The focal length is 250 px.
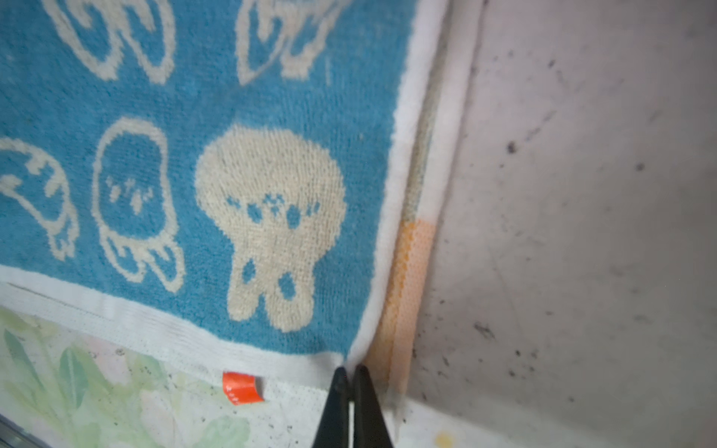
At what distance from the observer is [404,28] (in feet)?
0.212

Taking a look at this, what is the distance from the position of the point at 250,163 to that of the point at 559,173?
3.55 inches

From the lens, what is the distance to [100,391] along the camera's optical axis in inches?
6.39

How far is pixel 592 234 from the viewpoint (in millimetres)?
69

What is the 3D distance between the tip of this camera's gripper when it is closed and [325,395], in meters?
0.025

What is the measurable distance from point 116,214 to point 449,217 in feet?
0.426

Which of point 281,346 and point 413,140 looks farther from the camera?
point 281,346

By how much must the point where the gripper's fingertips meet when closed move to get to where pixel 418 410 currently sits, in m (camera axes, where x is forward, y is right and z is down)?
(0.005, 0.027, 0.014)

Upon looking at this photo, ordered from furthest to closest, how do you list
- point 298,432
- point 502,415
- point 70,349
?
point 70,349 → point 298,432 → point 502,415

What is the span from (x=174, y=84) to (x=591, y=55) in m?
0.120

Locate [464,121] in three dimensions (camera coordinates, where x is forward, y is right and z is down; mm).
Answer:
(69, 31, -29)

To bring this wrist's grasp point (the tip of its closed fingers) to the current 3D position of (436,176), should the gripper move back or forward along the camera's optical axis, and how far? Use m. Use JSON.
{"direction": "back", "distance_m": 0.020}

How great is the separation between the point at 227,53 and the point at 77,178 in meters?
0.087

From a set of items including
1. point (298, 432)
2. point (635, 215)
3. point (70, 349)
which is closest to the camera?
point (635, 215)

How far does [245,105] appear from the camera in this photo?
0.256 feet

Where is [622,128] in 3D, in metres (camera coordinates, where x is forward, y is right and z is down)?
(0.062, 0.066, -0.024)

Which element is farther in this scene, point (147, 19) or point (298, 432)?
point (298, 432)

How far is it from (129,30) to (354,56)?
0.079 meters

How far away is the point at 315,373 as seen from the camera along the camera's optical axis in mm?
102

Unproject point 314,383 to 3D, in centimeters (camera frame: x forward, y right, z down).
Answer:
(10.4, -1.6, 5.8)

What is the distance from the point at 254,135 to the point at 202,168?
0.023m

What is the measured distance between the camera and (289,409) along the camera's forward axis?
119mm

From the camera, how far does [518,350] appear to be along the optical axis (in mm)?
83

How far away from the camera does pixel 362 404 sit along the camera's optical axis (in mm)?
71

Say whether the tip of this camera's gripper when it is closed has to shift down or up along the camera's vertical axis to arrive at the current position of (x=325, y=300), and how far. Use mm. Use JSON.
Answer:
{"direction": "up", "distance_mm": 28}

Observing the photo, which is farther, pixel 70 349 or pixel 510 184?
pixel 70 349

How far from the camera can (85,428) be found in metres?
0.181
